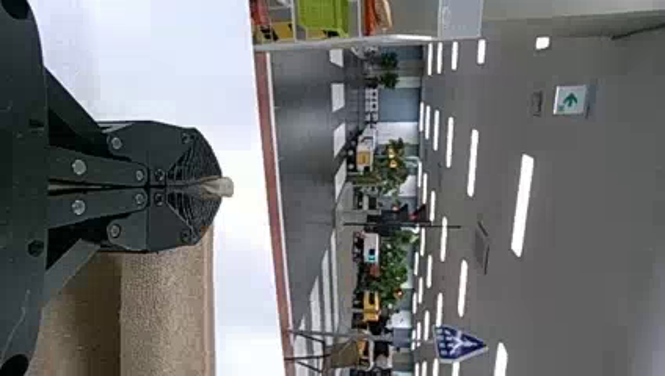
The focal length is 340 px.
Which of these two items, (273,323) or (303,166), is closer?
(273,323)

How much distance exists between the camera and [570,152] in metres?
3.094

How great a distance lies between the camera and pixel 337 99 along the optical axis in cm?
744.7

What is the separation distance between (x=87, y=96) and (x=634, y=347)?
3234 millimetres

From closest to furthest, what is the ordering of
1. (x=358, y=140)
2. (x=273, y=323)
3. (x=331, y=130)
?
(x=273, y=323)
(x=331, y=130)
(x=358, y=140)

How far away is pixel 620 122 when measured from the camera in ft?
7.970

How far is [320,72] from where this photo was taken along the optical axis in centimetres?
545.0

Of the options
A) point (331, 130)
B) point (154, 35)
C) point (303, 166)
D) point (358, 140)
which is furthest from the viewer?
point (358, 140)

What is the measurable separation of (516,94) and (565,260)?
224.5 centimetres

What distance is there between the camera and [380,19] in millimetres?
1391

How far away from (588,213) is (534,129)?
1393mm

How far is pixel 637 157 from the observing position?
2268mm

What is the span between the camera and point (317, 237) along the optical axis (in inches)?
209.22

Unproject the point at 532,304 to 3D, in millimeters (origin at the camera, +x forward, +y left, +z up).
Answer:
(3836, -2275, -1349)

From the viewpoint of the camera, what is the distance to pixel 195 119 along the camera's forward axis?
39.5 cm

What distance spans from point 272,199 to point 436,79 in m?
7.487

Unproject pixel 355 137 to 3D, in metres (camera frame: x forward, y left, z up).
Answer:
(9.875, -0.653, 1.438)

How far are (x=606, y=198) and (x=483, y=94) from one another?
12.283 ft

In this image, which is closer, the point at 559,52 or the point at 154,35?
the point at 154,35

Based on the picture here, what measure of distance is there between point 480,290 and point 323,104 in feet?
13.686

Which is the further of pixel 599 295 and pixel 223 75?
pixel 599 295

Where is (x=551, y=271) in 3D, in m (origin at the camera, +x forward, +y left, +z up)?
(3.418, -2.219, -0.867)

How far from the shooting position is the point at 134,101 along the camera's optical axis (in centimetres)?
29.8
